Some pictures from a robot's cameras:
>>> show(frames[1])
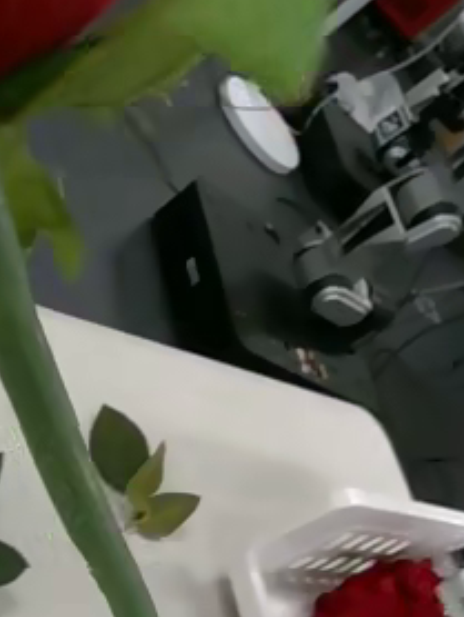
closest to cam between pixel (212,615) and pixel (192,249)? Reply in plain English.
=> Pixel (212,615) is closer to the camera.
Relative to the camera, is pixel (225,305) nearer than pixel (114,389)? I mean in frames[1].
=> No.
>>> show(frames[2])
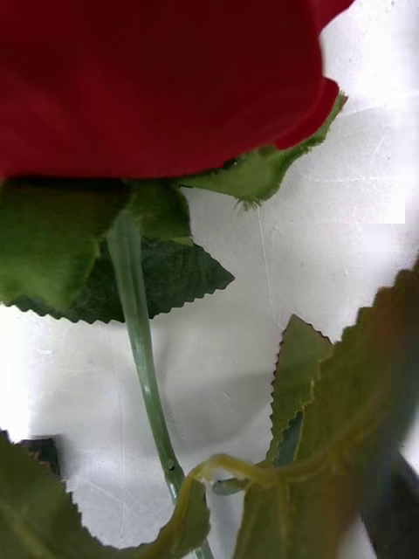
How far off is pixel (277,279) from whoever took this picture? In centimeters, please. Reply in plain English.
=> Somewhere near 9 cm.
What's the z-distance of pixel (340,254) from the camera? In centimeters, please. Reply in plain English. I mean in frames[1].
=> The depth is 254 cm.
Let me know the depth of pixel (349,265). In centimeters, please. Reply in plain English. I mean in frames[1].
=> Maybe 255 cm.
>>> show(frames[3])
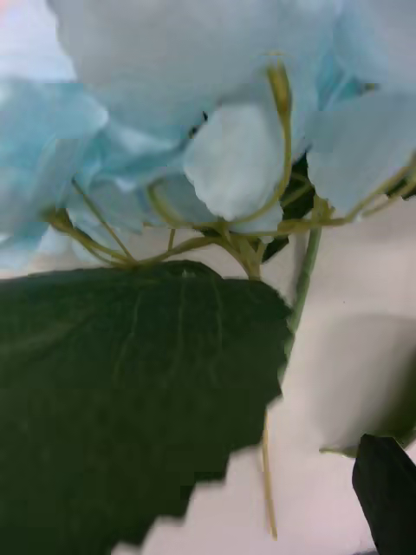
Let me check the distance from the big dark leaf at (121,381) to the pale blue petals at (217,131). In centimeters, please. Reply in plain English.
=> Looks like 5 cm.
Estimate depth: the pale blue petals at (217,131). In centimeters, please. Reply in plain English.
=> That's 7 cm.
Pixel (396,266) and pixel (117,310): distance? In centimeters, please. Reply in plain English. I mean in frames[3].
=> About 18 cm apart.
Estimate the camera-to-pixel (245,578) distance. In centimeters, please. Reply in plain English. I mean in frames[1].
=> Roughly 63 cm from the viewpoint.
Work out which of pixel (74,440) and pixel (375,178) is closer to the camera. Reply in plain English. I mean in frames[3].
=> Pixel (74,440) sits closer.
